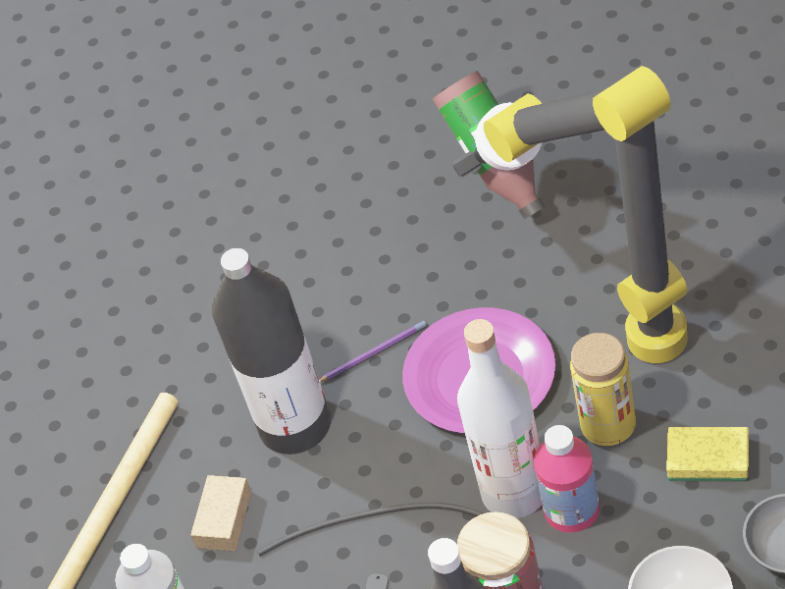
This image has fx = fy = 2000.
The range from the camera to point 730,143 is 2.51 meters.
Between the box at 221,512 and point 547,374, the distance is 0.41 meters.
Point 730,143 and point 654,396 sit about 0.39 meters from each other.
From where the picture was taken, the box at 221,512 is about 2.27 meters away.
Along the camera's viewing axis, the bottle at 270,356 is 2.19 meters out.
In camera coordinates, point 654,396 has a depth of 2.30 meters.
